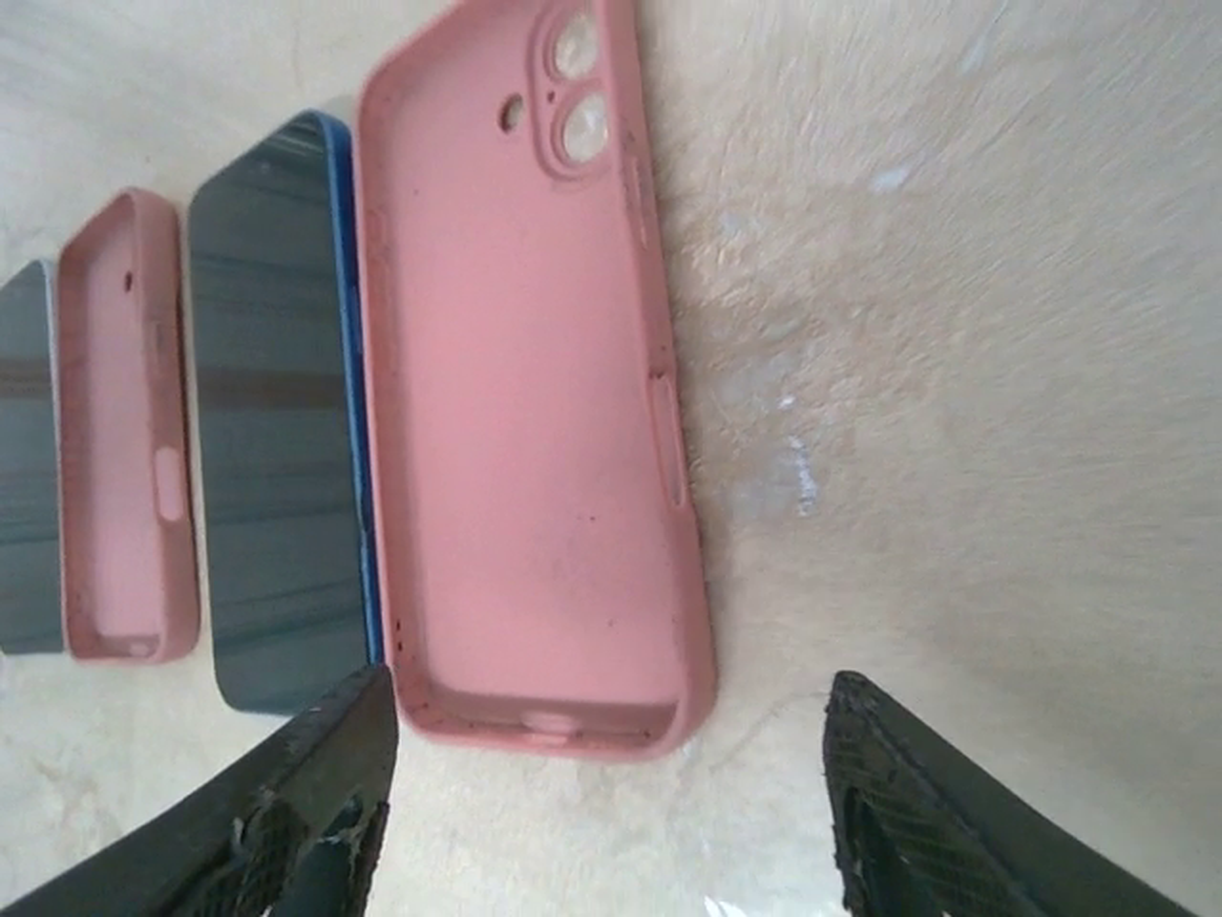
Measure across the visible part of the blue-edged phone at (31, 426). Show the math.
Real size ≈ 14.7 cm
Endpoints: (31, 264), (31, 652)
Apparent size = 652 − 264 = 388 px
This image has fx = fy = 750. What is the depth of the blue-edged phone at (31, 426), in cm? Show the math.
Depth = focal length × real size ÷ apparent size = 750 × 14.7 ÷ 388 = 28.4 cm
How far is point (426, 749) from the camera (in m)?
0.17
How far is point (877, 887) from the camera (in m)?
0.08
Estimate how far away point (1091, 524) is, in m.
0.10
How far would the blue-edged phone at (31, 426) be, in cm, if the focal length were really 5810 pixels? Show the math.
Depth = focal length × real size ÷ apparent size = 5810 × 14.7 ÷ 388 = 220.1 cm
